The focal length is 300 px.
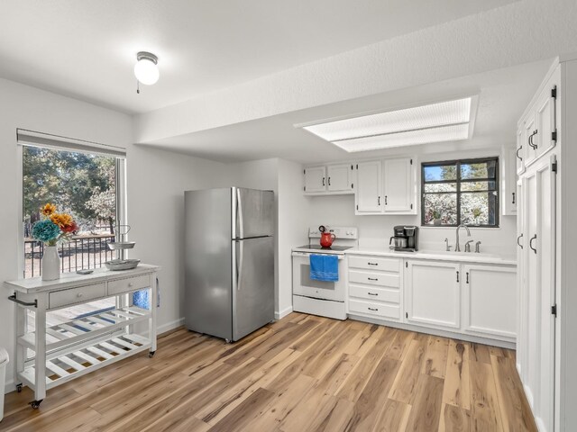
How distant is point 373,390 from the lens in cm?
238

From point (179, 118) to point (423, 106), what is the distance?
211 cm

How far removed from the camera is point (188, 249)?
356 centimetres

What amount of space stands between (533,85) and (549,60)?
0.29 m

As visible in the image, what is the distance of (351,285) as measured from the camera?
390cm

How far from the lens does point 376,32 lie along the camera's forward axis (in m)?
1.76

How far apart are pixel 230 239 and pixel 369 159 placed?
86.0 inches

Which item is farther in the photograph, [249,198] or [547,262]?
[249,198]

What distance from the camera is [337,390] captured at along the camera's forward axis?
7.84 feet

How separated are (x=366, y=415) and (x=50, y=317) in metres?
2.83

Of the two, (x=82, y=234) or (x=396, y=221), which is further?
(x=396, y=221)

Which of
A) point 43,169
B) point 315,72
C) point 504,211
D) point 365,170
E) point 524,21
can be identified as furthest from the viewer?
point 365,170

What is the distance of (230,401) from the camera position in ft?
7.36

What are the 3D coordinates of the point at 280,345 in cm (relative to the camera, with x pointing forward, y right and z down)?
(322, -8, 138)

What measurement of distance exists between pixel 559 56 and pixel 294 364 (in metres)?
2.83

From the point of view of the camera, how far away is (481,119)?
2.43m

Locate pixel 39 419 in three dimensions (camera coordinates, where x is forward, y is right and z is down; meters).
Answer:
(2.04, -1.69, 1.38)

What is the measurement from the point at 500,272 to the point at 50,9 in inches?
158

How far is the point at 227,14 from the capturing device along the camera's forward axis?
5.29 feet

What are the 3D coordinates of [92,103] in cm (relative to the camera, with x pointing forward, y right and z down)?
(290, -188, -108)

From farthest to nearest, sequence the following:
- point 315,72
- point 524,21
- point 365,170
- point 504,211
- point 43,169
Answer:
point 365,170
point 504,211
point 43,169
point 315,72
point 524,21

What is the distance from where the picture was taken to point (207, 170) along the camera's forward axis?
13.9ft

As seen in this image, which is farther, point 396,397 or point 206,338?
point 206,338
